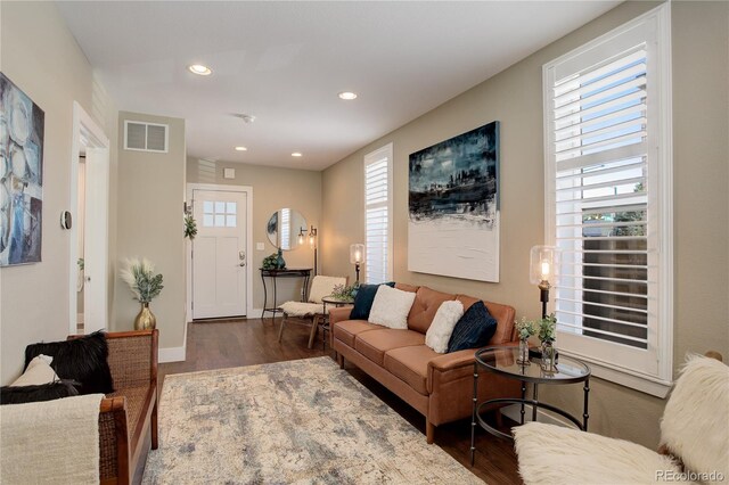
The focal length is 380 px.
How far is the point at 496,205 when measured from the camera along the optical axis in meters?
2.94

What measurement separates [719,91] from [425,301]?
2410mm

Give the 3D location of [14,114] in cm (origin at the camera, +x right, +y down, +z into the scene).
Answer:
(-149, -54, 160)

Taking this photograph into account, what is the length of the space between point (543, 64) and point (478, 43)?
48 cm

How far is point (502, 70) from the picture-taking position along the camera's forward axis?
289 centimetres

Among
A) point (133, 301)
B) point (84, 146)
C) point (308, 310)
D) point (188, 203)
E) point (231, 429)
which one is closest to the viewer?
point (231, 429)

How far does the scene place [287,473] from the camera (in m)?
2.08

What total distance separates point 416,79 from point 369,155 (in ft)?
6.57

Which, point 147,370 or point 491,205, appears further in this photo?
point 491,205

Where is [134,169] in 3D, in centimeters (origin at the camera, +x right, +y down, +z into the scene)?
(-238, -76, 392)

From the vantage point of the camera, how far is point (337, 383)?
3.43 m

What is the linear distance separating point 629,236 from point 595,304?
1.44 feet

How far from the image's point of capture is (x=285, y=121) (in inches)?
162

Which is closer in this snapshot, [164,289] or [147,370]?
[147,370]

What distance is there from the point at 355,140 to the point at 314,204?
2254 mm

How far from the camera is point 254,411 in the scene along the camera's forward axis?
112 inches

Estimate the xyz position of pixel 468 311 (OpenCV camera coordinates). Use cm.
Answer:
(76, 51, 277)

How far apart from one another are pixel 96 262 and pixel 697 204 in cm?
420

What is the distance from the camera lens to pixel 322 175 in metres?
6.88

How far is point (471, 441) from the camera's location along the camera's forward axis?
2.35 meters

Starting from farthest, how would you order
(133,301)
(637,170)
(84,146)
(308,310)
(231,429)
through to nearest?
(308,310) > (133,301) > (84,146) > (231,429) > (637,170)

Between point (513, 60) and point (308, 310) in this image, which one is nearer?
point (513, 60)

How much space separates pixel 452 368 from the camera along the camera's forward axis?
2.32 meters
